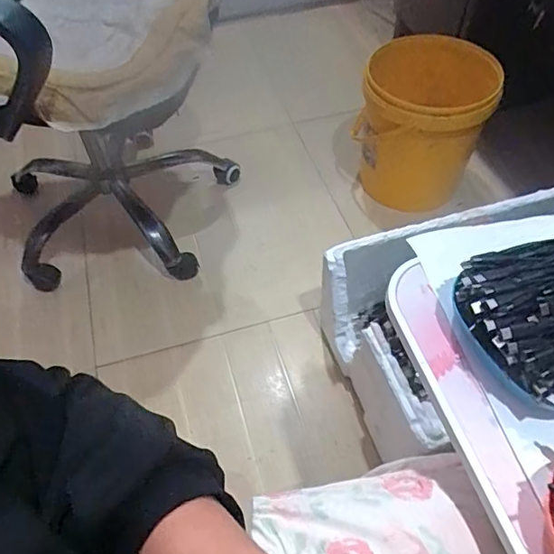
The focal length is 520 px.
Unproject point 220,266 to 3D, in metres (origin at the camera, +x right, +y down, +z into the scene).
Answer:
(-0.122, -0.023, 1.124)

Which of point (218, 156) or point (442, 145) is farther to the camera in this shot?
point (218, 156)

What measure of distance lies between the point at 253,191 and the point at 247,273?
0.296 meters

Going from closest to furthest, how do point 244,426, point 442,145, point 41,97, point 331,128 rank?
point 41,97
point 244,426
point 442,145
point 331,128

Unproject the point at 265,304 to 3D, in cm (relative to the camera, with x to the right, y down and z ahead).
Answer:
(-2.4, 5.7, 108.6)

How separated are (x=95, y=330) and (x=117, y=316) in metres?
0.053

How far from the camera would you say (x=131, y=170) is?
1.210m

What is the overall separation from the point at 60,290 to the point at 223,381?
15.70 inches

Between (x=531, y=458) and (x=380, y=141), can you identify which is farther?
(x=380, y=141)

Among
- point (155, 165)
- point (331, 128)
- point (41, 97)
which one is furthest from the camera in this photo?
point (331, 128)

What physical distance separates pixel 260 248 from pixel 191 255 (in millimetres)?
159

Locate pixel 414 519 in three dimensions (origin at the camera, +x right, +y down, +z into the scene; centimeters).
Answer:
(10.6, 18.7, 41.1)

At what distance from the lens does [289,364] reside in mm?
996

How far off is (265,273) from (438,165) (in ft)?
1.428

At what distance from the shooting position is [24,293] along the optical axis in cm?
111.2

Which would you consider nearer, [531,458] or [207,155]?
[531,458]

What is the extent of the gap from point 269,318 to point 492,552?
712mm

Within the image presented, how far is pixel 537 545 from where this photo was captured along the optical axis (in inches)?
13.63

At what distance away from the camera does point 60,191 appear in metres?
1.223

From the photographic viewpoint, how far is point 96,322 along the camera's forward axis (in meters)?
1.061

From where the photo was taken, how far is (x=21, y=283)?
1.107m

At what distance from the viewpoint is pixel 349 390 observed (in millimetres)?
960

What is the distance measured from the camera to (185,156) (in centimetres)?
119.7
